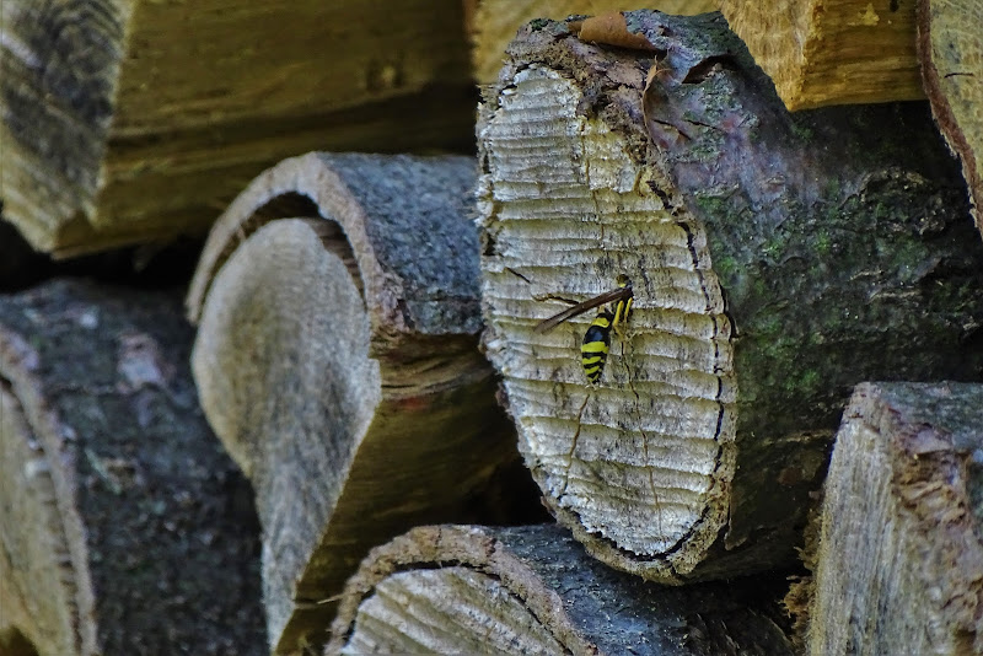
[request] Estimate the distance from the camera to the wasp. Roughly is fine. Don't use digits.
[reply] Thirteen inches.
